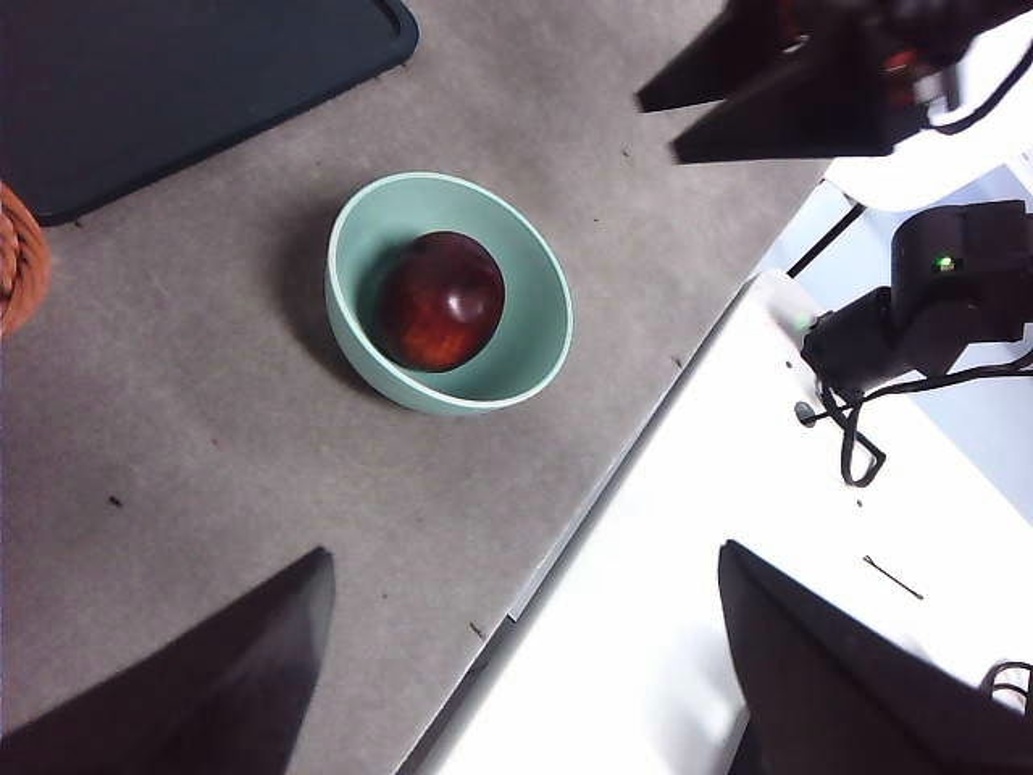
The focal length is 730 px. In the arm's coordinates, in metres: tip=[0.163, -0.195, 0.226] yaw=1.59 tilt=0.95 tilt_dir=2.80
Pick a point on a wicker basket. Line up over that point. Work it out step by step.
Wicker basket: at (23, 246)
Spot straight below the gripper: (297, 702)
Error right in the image ≈ -0.120 m
Error up in the image ≈ 0.124 m
Image right, in the arm's axes = (cos(yaw), sin(yaw)) = (cos(1.59), sin(1.59)) = (-0.019, 1.000)
Image up, in the arm's axes = (-sin(yaw), cos(yaw)) = (-1.000, -0.019)
Move = error right × image right + error up × image up = -0.120 × (-0.019, 1.000) + 0.124 × (-1.000, -0.019) = (-0.122, -0.122) m
New position = tip + move = (0.163, -0.195) + (-0.122, -0.122) = (0.041, -0.317) m
Distance to move = √((-0.122)² + (-0.122)²) = 0.173 m
Lined up before moving (within 0.02 m)? 0.173 ≥ 0.02, so no
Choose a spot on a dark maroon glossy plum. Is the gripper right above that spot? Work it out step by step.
Dark maroon glossy plum: at (443, 297)
Spot straight below the gripper: (297, 702)
Error right in the image ≈ 0.029 m
Error up in the image ≈ 0.161 m
Image right, in the arm's axes = (cos(yaw), sin(yaw)) = (cos(1.59), sin(1.59)) = (-0.019, 1.000)
Image up, in the arm's axes = (-sin(yaw), cos(yaw)) = (-1.000, -0.019)
Move = error right × image right + error up × image up = 0.029 × (-0.019, 1.000) + 0.161 × (-1.000, -0.019) = (-0.162, 0.026) m
New position = tip + move = (0.163, -0.195) + (-0.162, 0.026) = (0.001, -0.169) m
Distance to move = √((-0.162)² + 0.026²) = 0.164 m
Lined up (within 0.02 m)? 0.164 ≥ 0.02, so no
